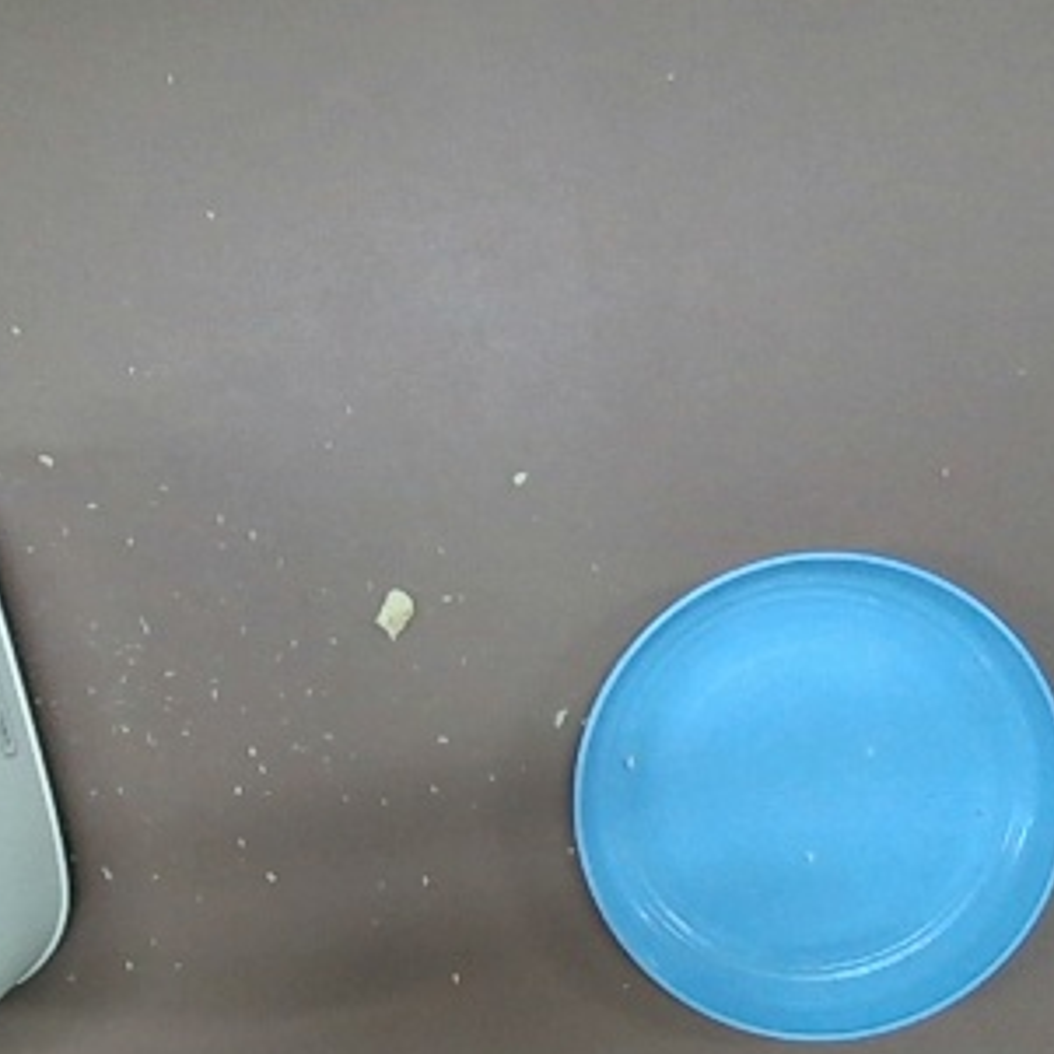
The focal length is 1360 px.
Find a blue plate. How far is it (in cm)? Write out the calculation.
Pixel: (824, 751)
Endpoints: (822, 555), (822, 1038)
Size in the image = 1038 - 555 = 483 px
Real size ≈ 19.9 cm
Depth = focal length · real size / size in the image = 1360 · 19.9 / 483 = 56.0 cm
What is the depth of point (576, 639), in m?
0.56
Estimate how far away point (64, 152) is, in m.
0.55
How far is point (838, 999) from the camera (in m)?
0.56
